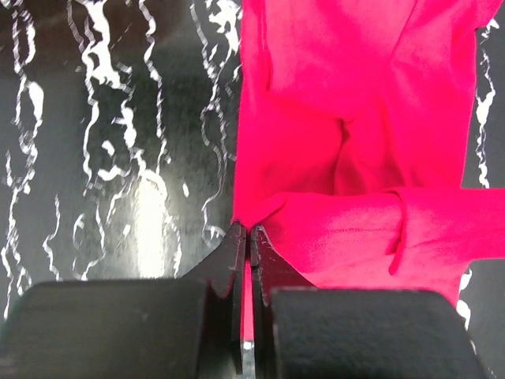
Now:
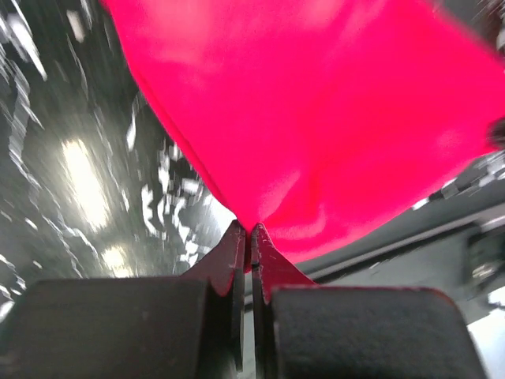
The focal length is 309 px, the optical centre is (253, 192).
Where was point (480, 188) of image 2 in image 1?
out of view
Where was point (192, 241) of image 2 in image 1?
out of view
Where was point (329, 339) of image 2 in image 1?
on the gripper
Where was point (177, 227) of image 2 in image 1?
out of view
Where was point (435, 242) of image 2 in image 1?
out of view
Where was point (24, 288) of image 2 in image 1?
on the gripper
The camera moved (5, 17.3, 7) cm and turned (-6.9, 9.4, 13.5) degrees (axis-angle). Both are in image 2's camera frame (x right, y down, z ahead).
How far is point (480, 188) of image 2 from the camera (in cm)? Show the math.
Match in image 1: out of view, so can't triangulate
Depth ≈ 32.5 cm
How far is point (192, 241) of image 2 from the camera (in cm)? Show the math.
Match in image 1: out of view, so can't triangulate
Depth ≈ 24.7 cm
